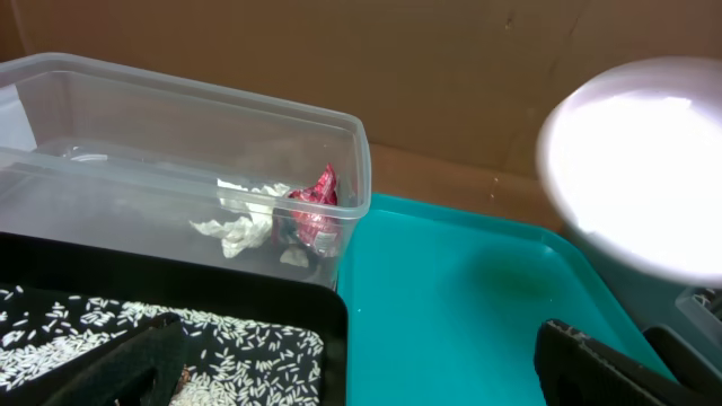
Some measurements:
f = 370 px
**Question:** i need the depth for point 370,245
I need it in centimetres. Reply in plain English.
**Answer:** Seen from the camera, point 370,245 lies at a depth of 38.9cm.

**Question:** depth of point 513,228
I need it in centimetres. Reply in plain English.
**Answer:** The estimated depth of point 513,228 from the camera is 47.6cm.

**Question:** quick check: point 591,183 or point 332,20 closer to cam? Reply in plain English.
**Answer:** Of point 591,183 and point 332,20, the one in front from the camera's view is point 591,183.

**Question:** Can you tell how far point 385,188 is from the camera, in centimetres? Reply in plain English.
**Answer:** From the viewpoint of this photo, point 385,188 is 50.2cm away.

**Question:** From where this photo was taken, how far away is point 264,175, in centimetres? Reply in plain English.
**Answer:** Point 264,175 lies at roughly 42.3cm from the camera.

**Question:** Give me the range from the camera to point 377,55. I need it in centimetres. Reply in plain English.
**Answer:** Point 377,55 sits 55.1cm from the camera.

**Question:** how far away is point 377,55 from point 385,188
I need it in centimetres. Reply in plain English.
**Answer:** Straight-line distance, point 385,188 to point 377,55: 20.9cm.

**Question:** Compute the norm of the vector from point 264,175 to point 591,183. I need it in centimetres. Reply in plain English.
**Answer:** distance from point 264,175 to point 591,183 is roughly 32.3cm

